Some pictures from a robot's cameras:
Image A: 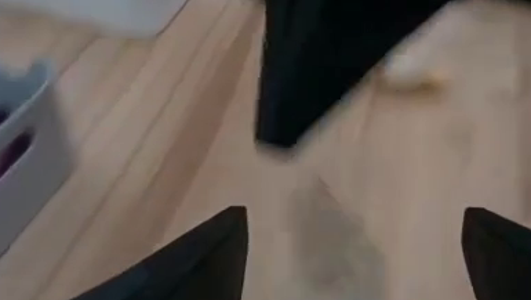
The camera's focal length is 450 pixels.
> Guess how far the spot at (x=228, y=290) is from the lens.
about 0.091 m
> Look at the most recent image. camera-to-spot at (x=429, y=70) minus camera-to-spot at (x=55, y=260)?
about 0.122 m
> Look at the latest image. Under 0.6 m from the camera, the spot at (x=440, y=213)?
yes
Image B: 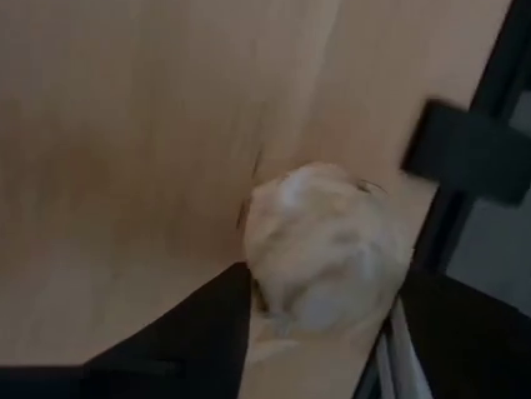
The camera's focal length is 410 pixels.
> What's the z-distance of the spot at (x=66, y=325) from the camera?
about 0.116 m
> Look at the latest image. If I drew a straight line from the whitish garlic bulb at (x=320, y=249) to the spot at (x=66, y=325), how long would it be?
about 0.075 m
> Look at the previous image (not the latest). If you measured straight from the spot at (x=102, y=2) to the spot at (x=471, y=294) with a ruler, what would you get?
about 0.368 m
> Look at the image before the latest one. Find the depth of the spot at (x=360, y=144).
about 0.358 m
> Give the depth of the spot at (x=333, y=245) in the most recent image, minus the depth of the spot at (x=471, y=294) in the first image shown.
-0.186 m
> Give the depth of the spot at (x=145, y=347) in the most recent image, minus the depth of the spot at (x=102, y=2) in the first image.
-0.334 m
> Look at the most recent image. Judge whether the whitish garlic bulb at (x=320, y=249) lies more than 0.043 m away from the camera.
yes
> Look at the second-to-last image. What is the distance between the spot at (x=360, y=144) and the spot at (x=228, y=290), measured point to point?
about 0.283 m
